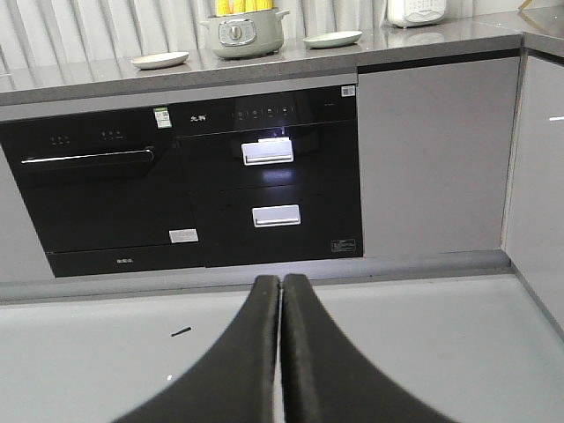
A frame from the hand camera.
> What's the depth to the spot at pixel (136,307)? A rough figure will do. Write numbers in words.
One hundred sixty-three centimetres.
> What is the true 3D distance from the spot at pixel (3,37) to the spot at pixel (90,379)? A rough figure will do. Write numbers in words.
One hundred fifty-two centimetres.
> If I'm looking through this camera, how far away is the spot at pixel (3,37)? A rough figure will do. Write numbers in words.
One hundred ninety-one centimetres.
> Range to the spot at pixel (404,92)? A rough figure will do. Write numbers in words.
One hundred thirty centimetres.
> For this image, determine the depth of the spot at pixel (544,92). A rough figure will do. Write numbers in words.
One hundred twelve centimetres.
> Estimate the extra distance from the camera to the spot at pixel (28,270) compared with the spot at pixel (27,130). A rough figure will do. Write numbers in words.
Twenty-five centimetres.
